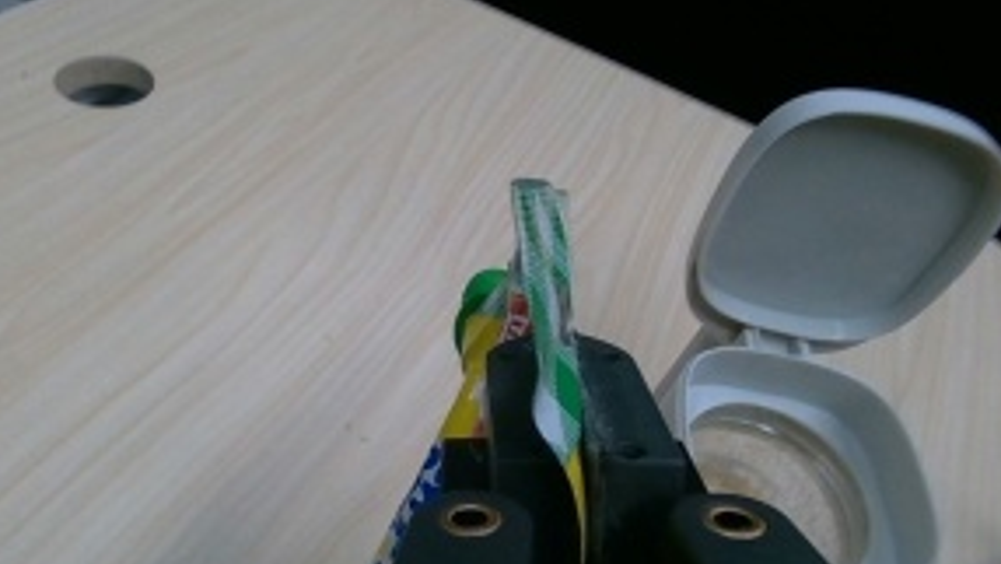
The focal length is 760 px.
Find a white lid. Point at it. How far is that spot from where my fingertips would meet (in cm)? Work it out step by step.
Where the fingertips would meet: at (555, 393), depth ≈ 11.2 cm
White lid: at (866, 194), depth ≈ 20.7 cm
Forward = object depth - fingertip depth = 20.7 - 11.2 = 9.5 cm
Right of the fingertips ≈ 9.4 cm
Down from the fingertips ≈ -4.9 cm
Distance = √(forward² + right² + down²) = √(9.5² + 9.4² + (-4.9)²) = 14.2 cm
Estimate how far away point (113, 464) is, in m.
0.273
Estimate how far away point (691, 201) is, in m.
0.453
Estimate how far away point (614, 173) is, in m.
0.454
